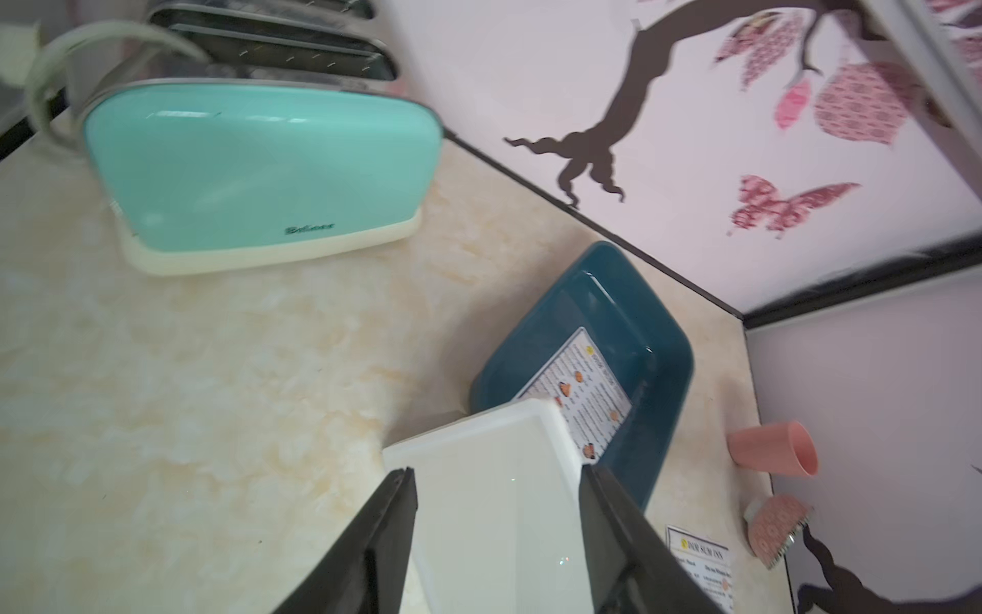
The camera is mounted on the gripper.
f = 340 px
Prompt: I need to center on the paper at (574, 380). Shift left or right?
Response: right

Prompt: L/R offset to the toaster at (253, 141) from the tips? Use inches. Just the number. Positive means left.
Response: 6.3

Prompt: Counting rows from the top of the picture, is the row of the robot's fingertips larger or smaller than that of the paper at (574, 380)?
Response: larger

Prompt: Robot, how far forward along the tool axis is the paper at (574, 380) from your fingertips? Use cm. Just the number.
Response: 33.1

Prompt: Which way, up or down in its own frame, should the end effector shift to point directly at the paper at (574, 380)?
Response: down

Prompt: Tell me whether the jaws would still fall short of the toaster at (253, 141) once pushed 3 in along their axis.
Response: yes

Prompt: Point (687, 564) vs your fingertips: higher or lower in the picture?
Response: lower

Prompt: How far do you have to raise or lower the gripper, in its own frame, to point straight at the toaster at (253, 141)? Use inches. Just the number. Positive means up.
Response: 2.8

